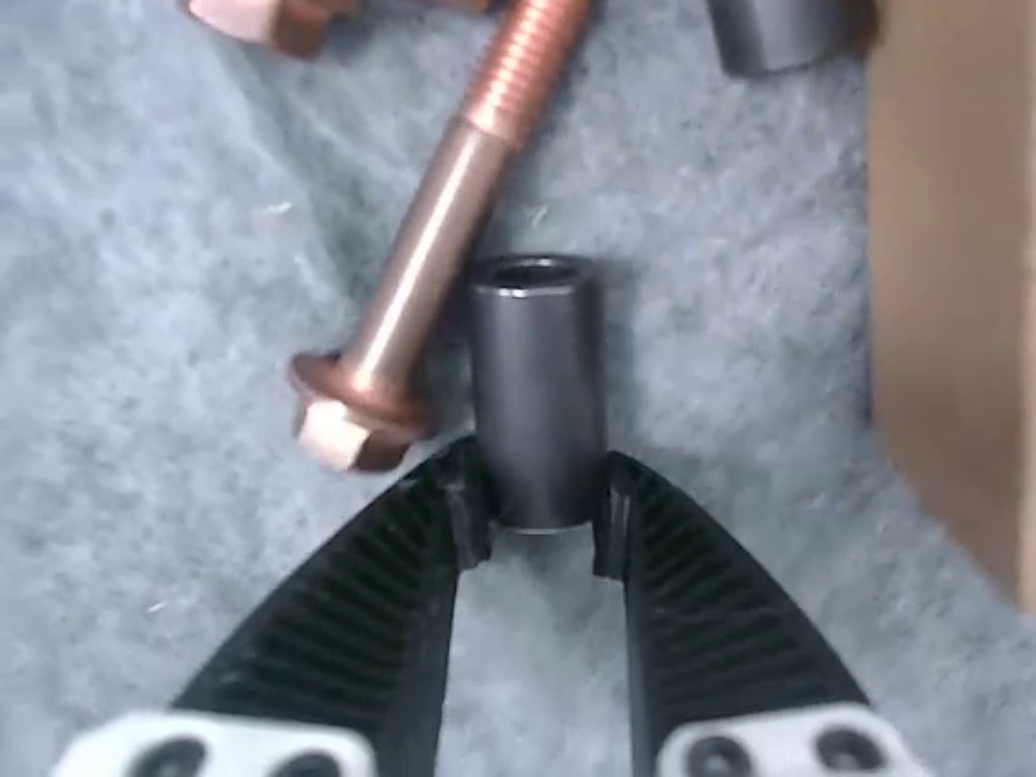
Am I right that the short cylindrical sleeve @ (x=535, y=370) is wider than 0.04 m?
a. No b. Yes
a. No
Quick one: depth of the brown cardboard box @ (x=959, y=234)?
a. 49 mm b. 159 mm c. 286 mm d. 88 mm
d. 88 mm
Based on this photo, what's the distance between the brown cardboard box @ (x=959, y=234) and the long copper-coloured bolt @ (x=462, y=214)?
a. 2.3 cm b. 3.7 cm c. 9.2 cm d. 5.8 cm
d. 5.8 cm
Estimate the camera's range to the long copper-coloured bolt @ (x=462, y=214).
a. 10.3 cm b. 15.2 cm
a. 10.3 cm
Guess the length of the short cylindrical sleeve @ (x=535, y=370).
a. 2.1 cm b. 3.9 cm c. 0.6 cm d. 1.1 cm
b. 3.9 cm
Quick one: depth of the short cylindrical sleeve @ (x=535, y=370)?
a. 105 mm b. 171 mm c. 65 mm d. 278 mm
a. 105 mm
